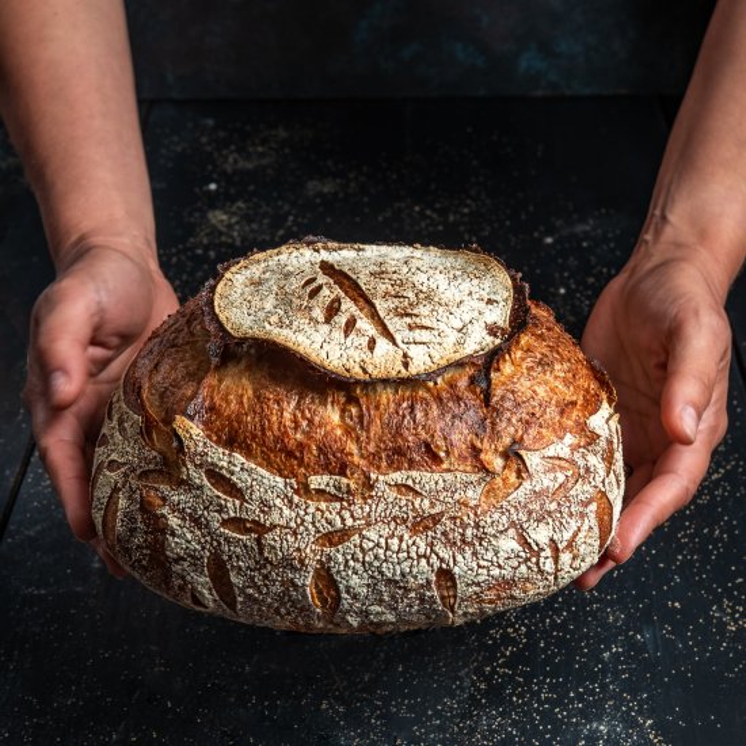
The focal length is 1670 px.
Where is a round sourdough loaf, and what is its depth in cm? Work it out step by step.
Pixel: (361, 442)
Opposite edges: (96, 455), (617, 434)
Apparent size = √((617 − 96)² + (455 − 434)²) = 521 px
Actual size ≈ 26.0 cm
Distance = focal length × actual size ÷ apparent size = 1670 × 26.0 ÷ 521 = 83.3 cm
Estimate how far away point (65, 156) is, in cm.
104.1
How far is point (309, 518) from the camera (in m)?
0.816
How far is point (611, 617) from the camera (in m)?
0.959
